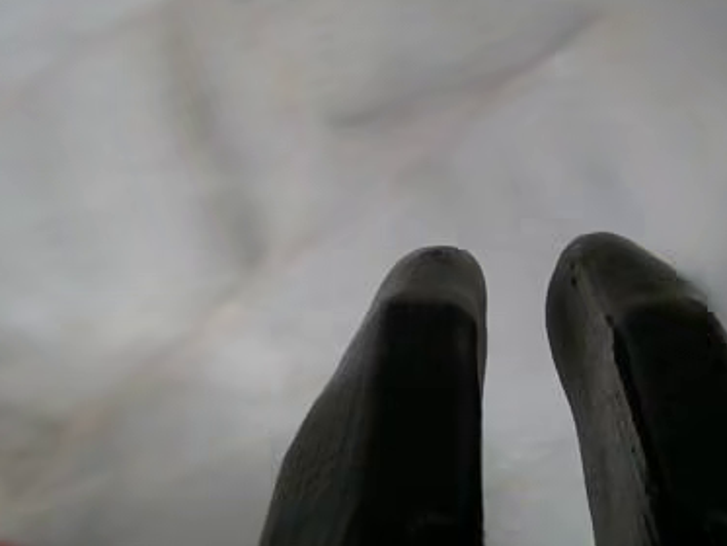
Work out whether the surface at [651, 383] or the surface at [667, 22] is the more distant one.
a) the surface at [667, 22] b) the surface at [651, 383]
a
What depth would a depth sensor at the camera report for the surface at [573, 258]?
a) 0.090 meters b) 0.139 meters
a
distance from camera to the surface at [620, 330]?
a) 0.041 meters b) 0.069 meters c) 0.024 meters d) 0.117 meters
b
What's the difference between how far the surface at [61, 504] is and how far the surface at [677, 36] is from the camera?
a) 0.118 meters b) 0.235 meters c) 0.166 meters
c
